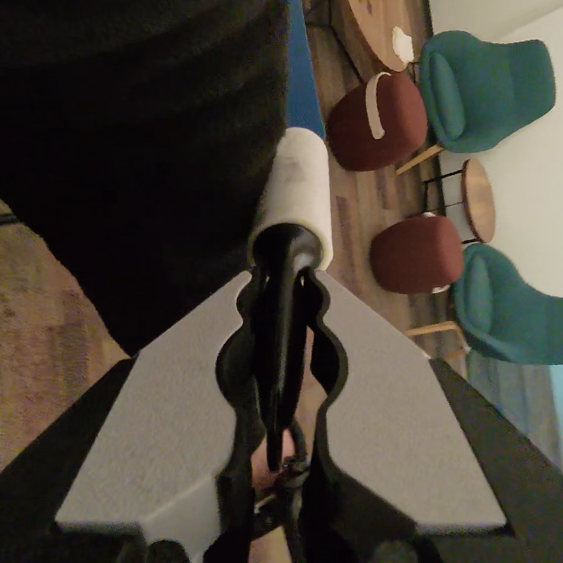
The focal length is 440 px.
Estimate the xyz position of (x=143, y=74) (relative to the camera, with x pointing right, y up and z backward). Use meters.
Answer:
(-0.038, 0.056, -0.127)

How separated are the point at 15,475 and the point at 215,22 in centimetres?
12.3

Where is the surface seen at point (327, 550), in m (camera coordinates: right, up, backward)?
(0.034, -0.202, -0.314)

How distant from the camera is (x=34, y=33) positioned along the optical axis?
0.095 metres

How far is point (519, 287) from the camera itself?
316.0cm

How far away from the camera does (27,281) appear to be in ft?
4.100

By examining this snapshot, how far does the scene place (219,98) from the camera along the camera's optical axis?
0.494 feet

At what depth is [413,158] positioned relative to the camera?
133.77 inches

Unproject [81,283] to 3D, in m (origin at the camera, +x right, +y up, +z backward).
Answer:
(-0.096, -0.002, -0.214)

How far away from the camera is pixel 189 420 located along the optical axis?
3.05 inches

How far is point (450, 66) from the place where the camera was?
10.284 feet

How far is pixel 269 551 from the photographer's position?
173.8 cm

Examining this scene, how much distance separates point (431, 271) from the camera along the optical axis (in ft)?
8.165
